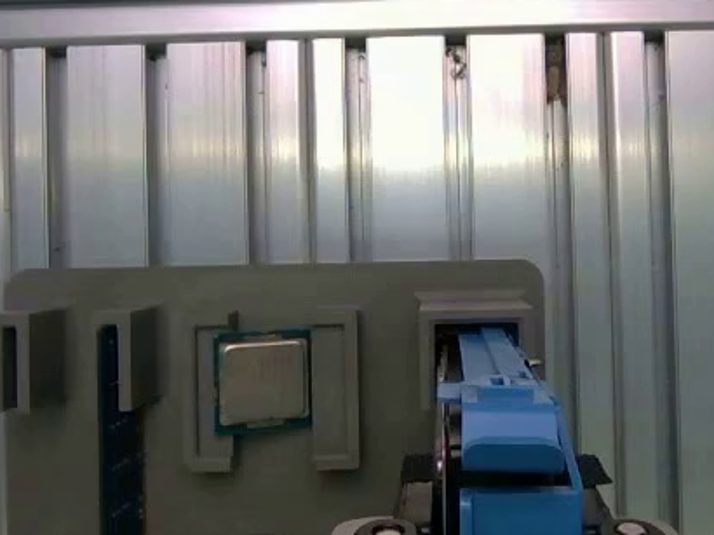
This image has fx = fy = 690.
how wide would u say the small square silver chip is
3.2 cm.
